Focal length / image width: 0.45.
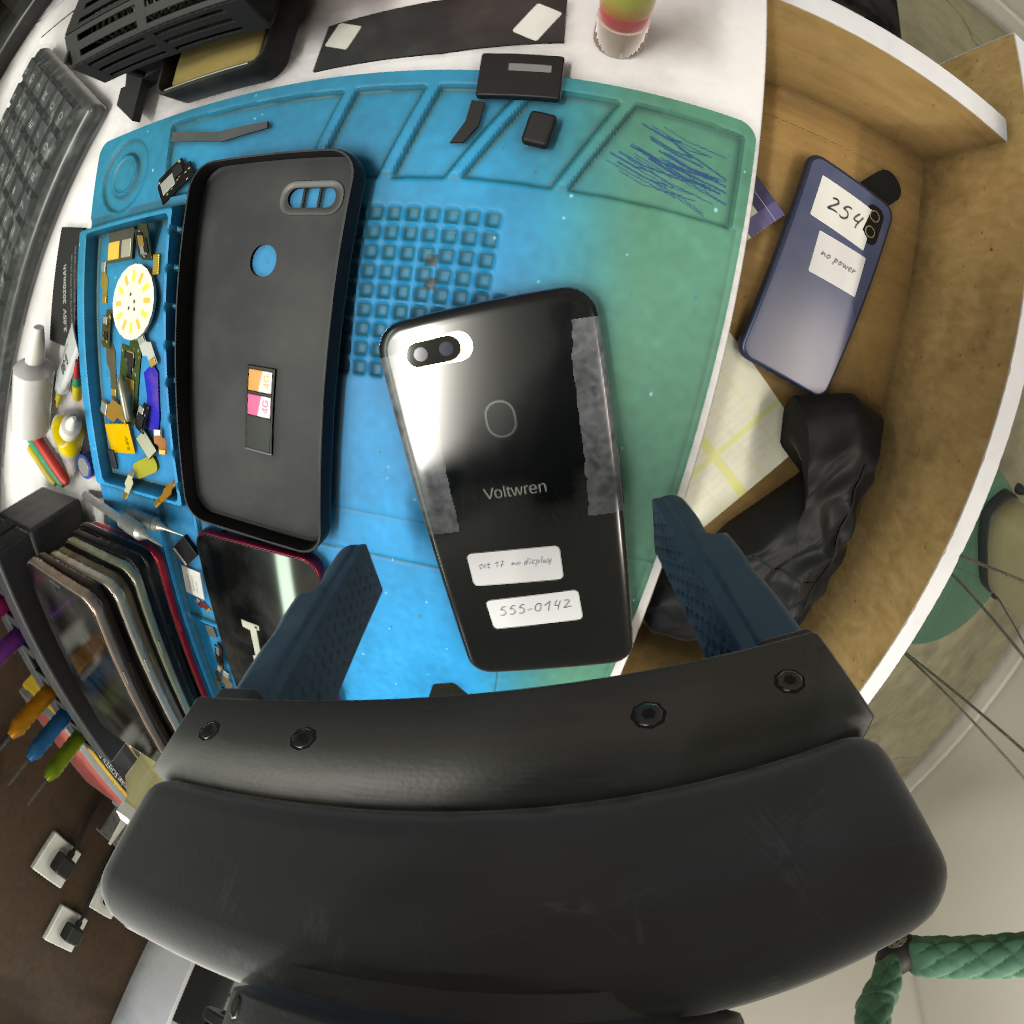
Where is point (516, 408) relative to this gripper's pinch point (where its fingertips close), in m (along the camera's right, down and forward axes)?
(0.002, -0.046, -0.001)

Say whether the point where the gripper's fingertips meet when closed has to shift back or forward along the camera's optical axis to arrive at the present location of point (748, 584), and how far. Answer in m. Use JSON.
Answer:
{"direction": "back", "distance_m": 0.060}

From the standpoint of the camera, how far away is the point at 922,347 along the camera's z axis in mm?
209

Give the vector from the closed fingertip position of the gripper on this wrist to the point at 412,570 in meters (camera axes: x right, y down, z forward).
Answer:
(-0.042, 0.013, 0.042)

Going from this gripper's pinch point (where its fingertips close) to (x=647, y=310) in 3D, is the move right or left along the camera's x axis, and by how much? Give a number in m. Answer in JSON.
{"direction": "right", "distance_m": 0.046}

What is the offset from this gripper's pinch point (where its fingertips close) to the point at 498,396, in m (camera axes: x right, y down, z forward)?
(-0.004, -0.050, -0.002)

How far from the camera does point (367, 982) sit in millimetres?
24

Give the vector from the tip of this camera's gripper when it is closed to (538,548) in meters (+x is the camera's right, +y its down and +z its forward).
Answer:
(0.011, 0.002, 0.021)

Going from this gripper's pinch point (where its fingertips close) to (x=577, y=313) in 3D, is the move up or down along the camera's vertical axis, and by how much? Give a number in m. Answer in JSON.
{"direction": "up", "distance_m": 0.074}

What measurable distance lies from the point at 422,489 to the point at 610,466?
6.8 centimetres

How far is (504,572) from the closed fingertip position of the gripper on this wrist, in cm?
3.0

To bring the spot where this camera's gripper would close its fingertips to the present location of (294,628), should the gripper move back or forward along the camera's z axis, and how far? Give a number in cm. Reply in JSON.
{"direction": "back", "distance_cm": 4.3}

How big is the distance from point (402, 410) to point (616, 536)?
90mm

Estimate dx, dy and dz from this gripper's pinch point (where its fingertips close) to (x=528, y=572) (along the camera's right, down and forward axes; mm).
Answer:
(7, 12, 26)

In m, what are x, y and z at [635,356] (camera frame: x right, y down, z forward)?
(0.042, -0.053, 0.147)

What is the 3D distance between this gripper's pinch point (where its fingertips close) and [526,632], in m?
0.057

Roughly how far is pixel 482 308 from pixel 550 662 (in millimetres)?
148

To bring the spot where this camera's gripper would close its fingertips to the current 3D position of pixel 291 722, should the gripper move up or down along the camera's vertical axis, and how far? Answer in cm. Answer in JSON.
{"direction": "down", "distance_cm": 2.2}

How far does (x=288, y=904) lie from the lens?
1.33 inches

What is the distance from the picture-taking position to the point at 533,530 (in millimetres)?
170
